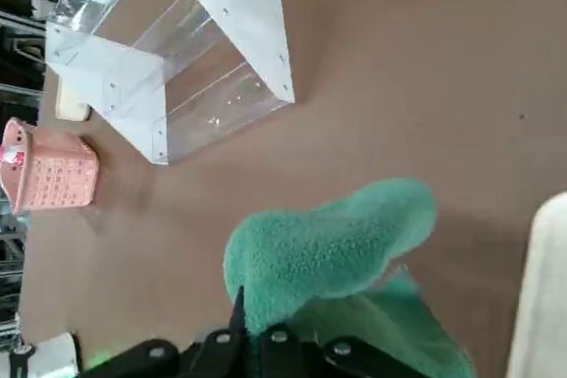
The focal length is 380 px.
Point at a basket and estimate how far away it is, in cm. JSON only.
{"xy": [55, 178], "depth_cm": 91.7}
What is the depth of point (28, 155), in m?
0.858
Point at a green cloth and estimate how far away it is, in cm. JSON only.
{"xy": [308, 266], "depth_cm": 12.9}
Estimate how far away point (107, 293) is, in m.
0.904
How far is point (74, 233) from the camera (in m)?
1.094
